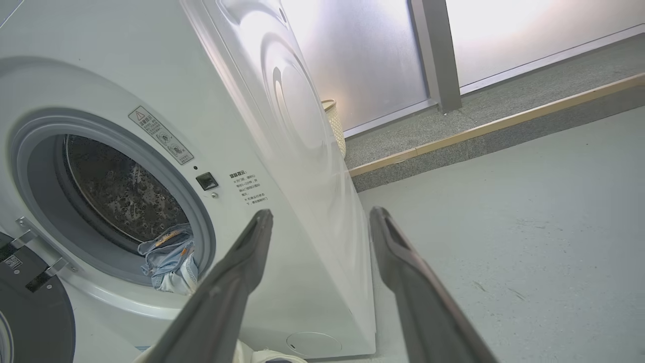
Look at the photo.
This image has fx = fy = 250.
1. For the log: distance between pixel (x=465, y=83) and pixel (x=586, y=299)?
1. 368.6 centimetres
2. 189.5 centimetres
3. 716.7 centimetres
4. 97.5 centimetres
4.
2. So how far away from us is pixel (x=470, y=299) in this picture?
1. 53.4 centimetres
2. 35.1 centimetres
1.
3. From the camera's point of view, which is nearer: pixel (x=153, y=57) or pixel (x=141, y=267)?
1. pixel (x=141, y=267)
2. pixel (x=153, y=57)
2.
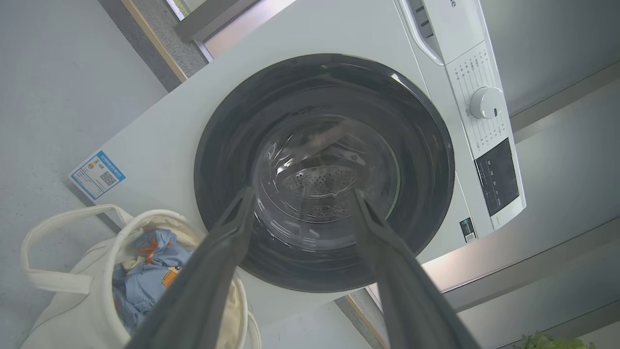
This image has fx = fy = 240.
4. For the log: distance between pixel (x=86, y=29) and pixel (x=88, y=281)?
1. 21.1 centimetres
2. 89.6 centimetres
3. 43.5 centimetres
2.
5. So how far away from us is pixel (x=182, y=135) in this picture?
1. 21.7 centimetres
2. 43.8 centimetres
2.
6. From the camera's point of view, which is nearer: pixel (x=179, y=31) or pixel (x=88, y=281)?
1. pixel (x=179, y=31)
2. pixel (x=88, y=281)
2.
